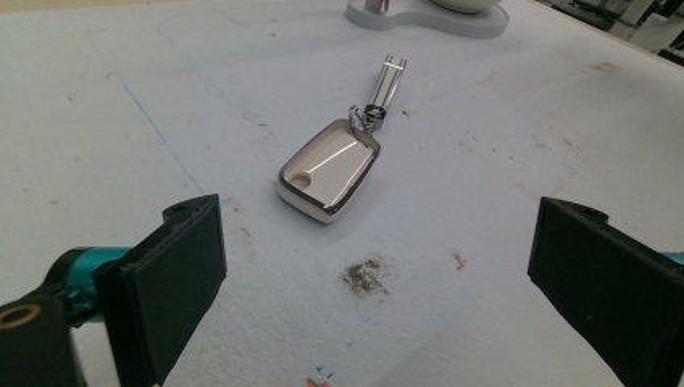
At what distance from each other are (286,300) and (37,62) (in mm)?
247

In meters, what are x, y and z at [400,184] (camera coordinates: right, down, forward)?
(0.037, -0.006, 0.224)

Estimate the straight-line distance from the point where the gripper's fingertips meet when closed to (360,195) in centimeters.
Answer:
9.7

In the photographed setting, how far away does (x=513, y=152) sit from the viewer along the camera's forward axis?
0.898 feet

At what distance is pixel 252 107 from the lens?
25.1cm

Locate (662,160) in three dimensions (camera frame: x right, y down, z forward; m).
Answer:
(0.289, -0.030, 0.314)

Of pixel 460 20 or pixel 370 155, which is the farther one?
pixel 460 20

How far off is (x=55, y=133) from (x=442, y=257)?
231 mm

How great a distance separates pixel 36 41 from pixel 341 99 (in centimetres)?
23.1

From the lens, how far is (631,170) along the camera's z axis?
291mm

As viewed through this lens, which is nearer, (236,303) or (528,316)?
(236,303)

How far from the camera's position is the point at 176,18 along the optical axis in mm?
323

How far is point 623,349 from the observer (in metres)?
0.069

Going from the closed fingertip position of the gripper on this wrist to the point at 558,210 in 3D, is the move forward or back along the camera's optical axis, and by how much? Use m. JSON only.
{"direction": "back", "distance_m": 0.025}

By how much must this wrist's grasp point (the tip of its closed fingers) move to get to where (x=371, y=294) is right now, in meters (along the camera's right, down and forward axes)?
(0.005, 0.041, 0.054)

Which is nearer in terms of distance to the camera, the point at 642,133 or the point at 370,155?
the point at 370,155

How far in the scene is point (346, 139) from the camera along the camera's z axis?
21.5 cm

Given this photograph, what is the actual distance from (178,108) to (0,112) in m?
0.095

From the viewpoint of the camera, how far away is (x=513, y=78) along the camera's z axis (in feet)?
1.220

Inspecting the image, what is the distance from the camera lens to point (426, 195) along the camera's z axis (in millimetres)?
221

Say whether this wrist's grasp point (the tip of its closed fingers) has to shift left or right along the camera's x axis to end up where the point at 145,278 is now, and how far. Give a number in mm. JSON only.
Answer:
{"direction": "left", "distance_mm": 44}

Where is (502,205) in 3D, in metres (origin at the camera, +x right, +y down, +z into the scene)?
(0.105, 0.008, 0.229)

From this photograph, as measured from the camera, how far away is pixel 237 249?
0.560 ft

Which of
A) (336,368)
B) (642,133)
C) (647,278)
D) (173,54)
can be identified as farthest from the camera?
(642,133)

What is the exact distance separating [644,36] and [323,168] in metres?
2.215

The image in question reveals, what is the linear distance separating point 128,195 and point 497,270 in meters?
0.201

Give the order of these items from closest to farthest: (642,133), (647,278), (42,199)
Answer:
1. (647,278)
2. (42,199)
3. (642,133)
